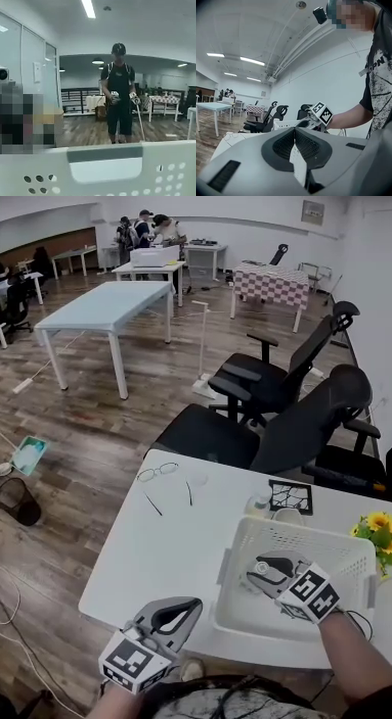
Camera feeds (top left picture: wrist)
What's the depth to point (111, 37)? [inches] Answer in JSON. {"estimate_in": 185.6}
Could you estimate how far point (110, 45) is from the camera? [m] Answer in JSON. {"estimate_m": 4.772}
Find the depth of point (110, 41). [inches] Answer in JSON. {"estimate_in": 186.8}
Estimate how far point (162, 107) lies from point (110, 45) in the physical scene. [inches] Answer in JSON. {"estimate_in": 115.6}
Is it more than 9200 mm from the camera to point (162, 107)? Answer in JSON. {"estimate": false}
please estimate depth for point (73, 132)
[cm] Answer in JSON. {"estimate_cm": 337.1}
